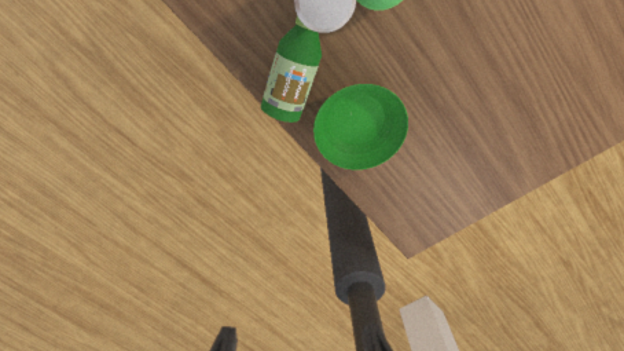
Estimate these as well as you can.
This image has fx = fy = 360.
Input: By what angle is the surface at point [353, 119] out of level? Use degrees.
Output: 0
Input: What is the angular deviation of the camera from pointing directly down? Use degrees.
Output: 32
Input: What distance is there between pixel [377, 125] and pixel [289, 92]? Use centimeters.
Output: 14.6
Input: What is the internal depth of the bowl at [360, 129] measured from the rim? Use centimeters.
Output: 3.1
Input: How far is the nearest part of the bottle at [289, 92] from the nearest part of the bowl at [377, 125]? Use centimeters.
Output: 1.9
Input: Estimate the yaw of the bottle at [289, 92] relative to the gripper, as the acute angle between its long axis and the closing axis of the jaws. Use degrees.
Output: 71
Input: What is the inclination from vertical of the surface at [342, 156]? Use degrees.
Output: 37
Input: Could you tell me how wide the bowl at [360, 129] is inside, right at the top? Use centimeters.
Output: 12.1
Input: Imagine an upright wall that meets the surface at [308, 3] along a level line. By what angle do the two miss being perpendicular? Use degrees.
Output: 0
